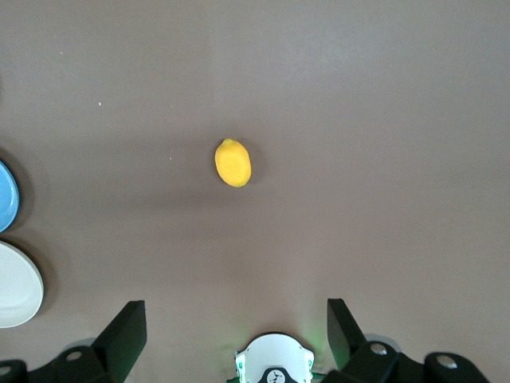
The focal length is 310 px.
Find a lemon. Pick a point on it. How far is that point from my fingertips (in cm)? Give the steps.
Where the fingertips would meet: pixel (236, 305), depth ≈ 16.4 cm
Lemon: pixel (233, 157), depth ≈ 54.1 cm
Forward = object depth - fingertip depth = 54.1 - 16.4 = 37.7 cm
Right of the fingertips ≈ -3.1 cm
Down from the fingertips ≈ -12.1 cm
Distance = √(forward² + right² + down²) = √(37.7² + (-3.1)² + (-12.1)²) = 39.7 cm
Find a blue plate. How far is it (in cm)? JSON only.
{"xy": [9, 195], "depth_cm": 60.5}
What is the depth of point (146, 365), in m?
0.76
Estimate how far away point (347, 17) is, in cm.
50.9
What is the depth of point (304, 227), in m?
0.64
